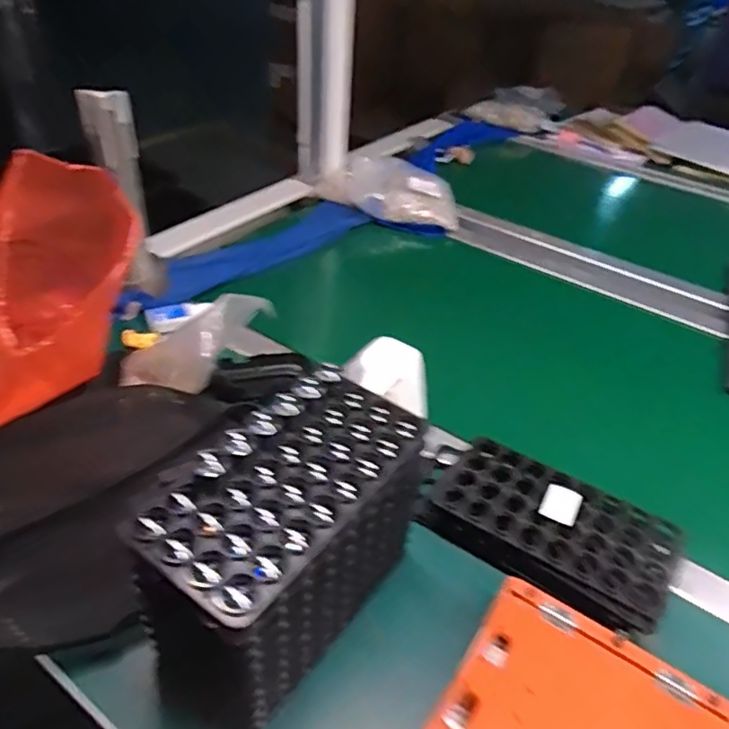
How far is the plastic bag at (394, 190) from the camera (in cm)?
106.3
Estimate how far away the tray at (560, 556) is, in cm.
53.5
